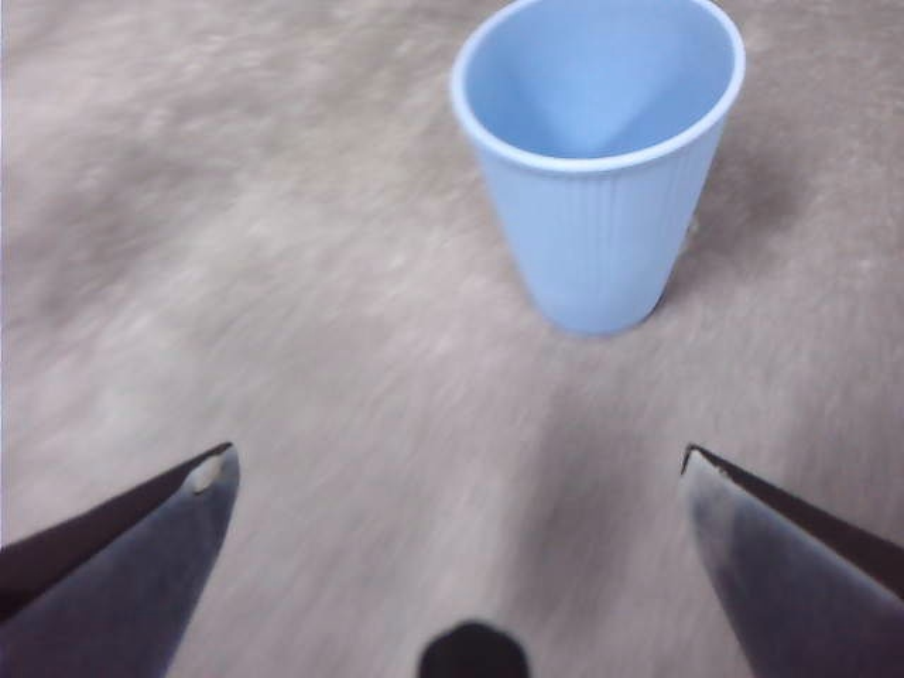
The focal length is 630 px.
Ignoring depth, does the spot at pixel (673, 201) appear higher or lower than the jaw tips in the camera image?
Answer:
Higher
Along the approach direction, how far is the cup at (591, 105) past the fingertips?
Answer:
Roughly 5 in
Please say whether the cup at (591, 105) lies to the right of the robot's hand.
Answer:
Yep
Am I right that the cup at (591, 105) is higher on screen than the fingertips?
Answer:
Yep
